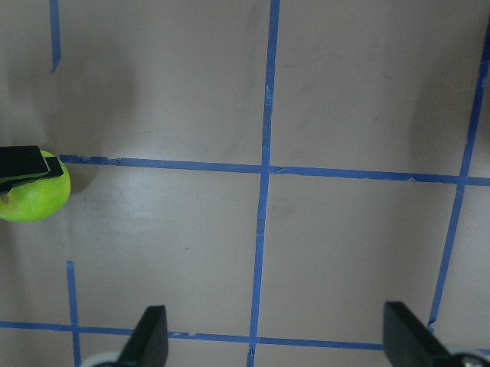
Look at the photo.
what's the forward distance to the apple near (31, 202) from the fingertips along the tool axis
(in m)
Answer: about 0.202 meters
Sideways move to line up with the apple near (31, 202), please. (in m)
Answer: left by 0.230 meters
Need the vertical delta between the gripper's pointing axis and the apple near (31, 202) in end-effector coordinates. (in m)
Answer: up by 0.016 meters
